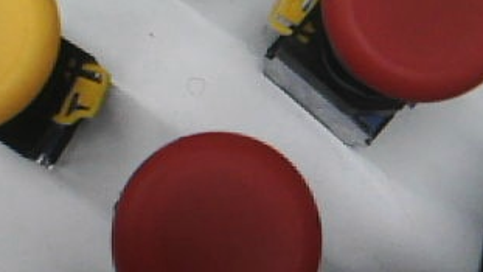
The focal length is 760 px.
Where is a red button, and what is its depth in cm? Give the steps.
Position in the image: (215, 216)
Opposite edges: (112, 239), (320, 239)
Apparent span = 320 - 112 = 208 px
Actual span ≈ 3.8 cm
Depth = focal length * actual span / apparent span = 760 * 3.8 / 208 = 13.9 cm
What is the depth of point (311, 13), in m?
0.183
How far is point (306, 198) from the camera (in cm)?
14.0
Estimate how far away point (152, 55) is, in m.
0.219
